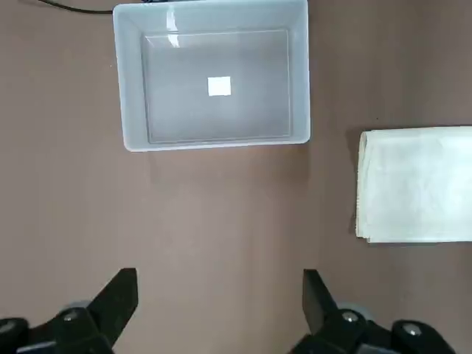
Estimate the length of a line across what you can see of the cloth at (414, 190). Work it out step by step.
Physical size ≈ 23.8 cm
Endpoints: (414, 129), (414, 242)
Size in pixels = 242 - 129 = 113 px
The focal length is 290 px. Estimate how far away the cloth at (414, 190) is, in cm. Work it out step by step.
Depth = focal length * physical size / size in pixels = 290 * 23.8 / 113 = 61.1 cm
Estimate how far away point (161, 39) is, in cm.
56.9
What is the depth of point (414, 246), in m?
0.620
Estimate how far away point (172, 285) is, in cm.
62.7
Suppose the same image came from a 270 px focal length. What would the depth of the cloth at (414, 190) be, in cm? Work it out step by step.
Depth = focal length * physical size / size in pixels = 270 * 23.8 / 113 = 56.9 cm
